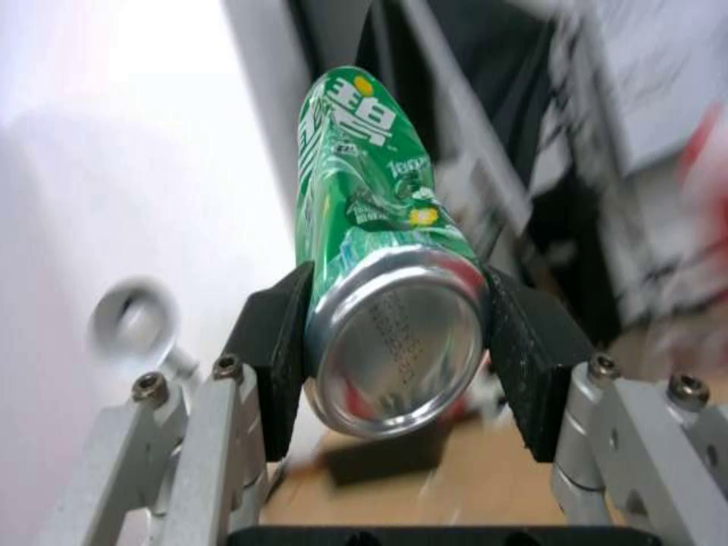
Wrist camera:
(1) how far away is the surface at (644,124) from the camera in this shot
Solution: Around 1869 mm
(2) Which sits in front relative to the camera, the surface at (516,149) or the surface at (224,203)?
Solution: The surface at (224,203)
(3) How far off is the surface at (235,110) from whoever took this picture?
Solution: Around 779 mm
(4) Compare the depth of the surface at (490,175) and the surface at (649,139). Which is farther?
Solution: The surface at (649,139)
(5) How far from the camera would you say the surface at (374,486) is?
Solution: Around 676 mm
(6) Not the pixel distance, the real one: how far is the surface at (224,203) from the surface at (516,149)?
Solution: Around 822 mm
